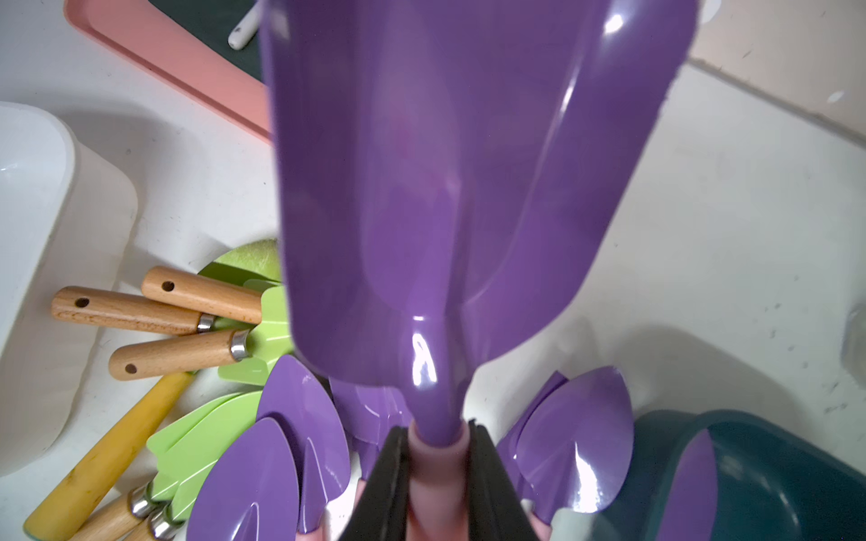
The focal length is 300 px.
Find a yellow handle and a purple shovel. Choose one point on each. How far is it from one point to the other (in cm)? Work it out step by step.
Yellow handle: pixel (88, 476), depth ≈ 18.7 cm
Purple shovel: pixel (575, 442), depth ≈ 22.4 cm
Difference in the image plane ≈ 31.8 cm
Depth difference = 22.4 - 18.7 = 3.7 cm
Straight-line distance = √(difference in the image plane² + depth difference²) = √(31.8² + 3.7²) = 32.0 cm
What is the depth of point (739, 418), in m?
0.191
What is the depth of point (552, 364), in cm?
25.6
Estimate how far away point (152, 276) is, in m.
0.203
